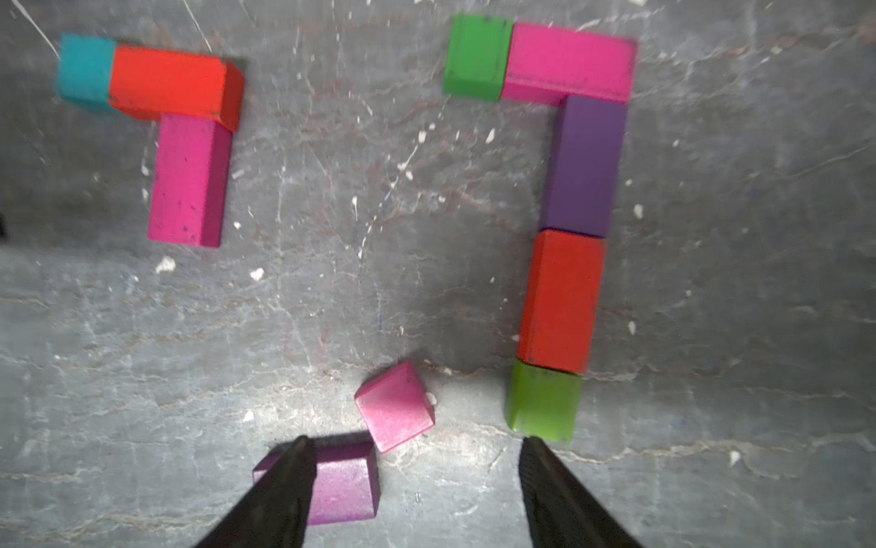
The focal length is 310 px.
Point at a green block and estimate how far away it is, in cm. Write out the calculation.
Pixel: (479, 48)
Edges: (448, 51), (506, 60)
Size in pixels = √((506 - 448)² + (60 - 51)²) = 59 px
Actual size ≈ 2.8 cm
Distance = focal length × actual size / size in pixels = 310 × 2.8 / 59 = 14.7 cm
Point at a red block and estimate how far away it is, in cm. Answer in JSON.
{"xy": [570, 255], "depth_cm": 14.4}
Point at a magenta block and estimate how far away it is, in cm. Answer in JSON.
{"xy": [193, 139], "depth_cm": 15.2}
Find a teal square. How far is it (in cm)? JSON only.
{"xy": [86, 54], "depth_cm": 15.5}
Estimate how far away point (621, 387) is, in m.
0.157
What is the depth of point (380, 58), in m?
0.162
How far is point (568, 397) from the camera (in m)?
0.145
